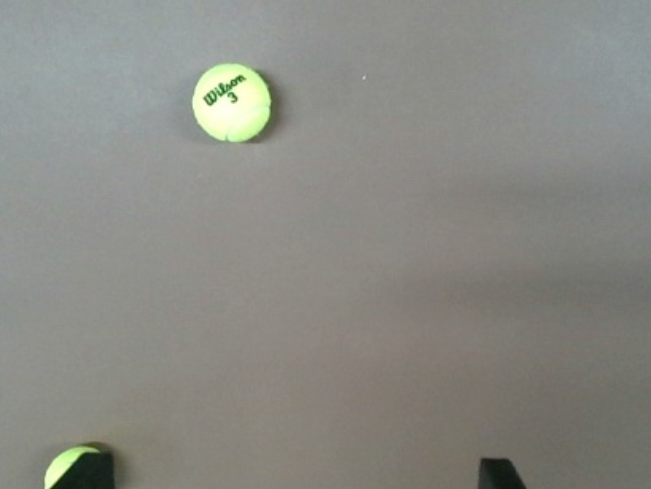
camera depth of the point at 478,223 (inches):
23.9
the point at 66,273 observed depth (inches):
24.8
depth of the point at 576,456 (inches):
25.7
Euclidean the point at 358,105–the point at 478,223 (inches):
6.5
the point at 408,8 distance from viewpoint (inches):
22.5
